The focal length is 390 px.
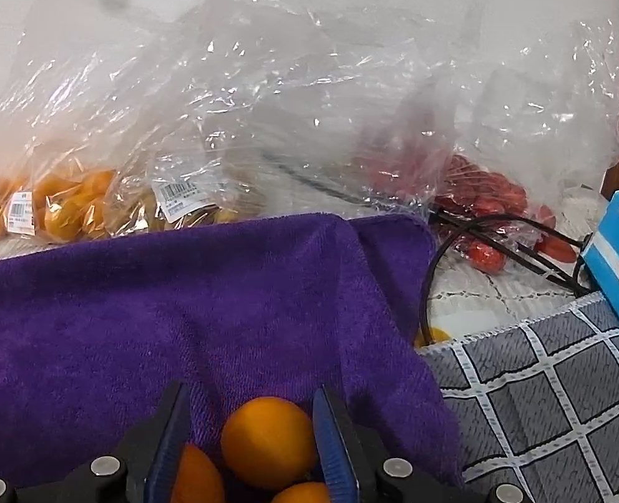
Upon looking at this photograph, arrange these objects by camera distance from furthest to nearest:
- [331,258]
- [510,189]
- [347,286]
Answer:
1. [510,189]
2. [331,258]
3. [347,286]

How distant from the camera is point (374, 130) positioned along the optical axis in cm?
20.7

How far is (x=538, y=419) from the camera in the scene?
13.9 cm

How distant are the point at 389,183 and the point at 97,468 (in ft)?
0.696

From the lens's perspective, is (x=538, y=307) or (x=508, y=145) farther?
(x=508, y=145)

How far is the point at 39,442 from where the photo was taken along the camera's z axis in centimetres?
12.6

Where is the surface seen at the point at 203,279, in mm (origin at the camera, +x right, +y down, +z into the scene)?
(-58, 15, 205)

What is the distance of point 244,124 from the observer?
216 millimetres

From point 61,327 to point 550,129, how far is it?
14.95 inches

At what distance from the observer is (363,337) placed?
148mm

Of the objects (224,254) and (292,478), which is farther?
(224,254)

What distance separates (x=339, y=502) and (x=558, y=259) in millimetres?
235

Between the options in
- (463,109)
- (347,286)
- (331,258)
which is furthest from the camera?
(463,109)

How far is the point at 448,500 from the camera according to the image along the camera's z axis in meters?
0.067

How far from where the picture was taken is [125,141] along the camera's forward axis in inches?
10.79

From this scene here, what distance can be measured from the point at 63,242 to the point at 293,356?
212 millimetres

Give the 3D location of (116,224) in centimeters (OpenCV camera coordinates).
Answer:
(-13.6, -2.2, 25.0)

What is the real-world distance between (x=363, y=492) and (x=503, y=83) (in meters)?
0.350

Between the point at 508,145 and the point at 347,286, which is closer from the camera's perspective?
the point at 347,286

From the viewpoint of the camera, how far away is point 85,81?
25.3cm

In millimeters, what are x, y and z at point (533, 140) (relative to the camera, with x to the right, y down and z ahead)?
(183, -93, 265)

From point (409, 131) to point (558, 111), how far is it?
171 millimetres

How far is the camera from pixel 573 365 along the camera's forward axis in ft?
0.505
